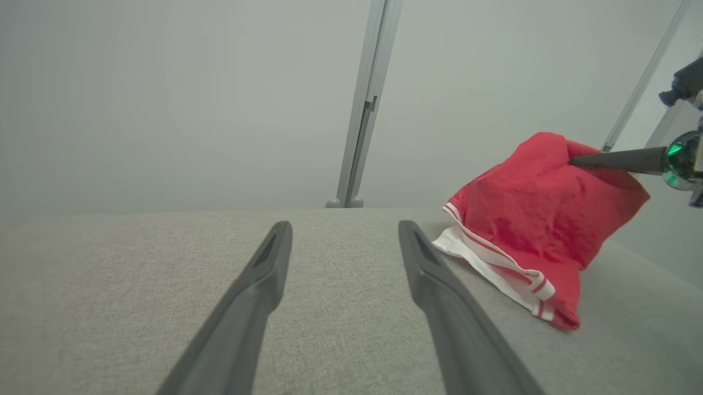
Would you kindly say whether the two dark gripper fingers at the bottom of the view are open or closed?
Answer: They are open.
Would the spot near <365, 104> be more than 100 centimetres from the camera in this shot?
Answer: No
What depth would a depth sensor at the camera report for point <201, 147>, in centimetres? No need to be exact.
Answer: 55
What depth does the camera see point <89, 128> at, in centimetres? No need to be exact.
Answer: 47
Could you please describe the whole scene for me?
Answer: A red cloth item with white trim is partly lifted by a dark gripper arm coming in from the right, above a plain greyish surface. Two dark gripper fingers reach in from the bottom with nothing between them. Behind are pale panels with a slim metal post running up between them.
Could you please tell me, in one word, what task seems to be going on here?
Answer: Folding
